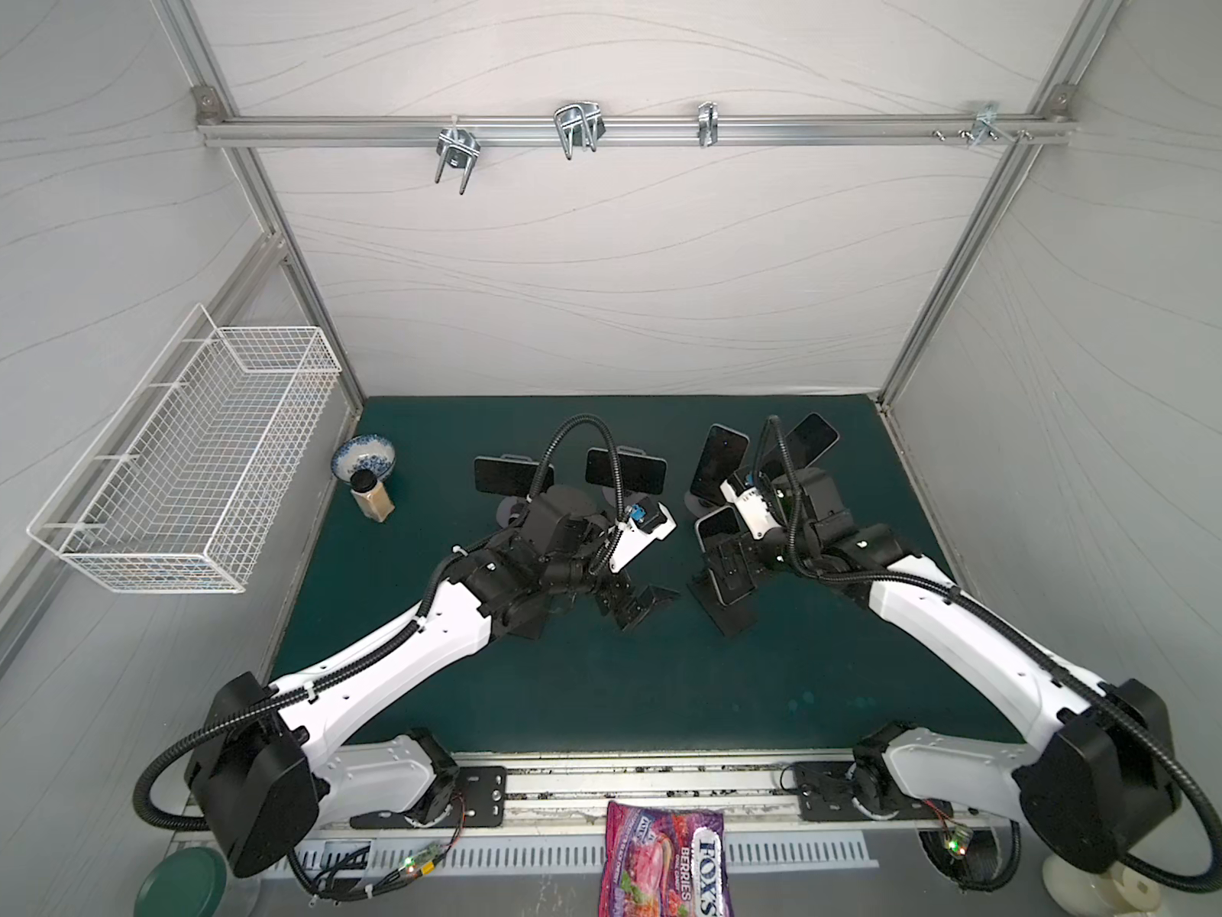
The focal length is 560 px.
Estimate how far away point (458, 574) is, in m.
0.554
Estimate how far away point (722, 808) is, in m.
0.750
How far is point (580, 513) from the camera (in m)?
0.585
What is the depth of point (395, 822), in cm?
72.9
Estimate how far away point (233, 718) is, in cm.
41.2
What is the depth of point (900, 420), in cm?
127.5
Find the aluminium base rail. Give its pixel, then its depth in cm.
(462, 792), 75.0 cm
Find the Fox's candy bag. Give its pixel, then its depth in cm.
(657, 863), 68.4 cm
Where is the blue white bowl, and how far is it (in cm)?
(373, 452), 111.0 cm
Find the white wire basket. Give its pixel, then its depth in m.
(182, 482), 0.699 m
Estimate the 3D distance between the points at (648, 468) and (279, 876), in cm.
76.1
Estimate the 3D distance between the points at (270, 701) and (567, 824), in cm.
48.4
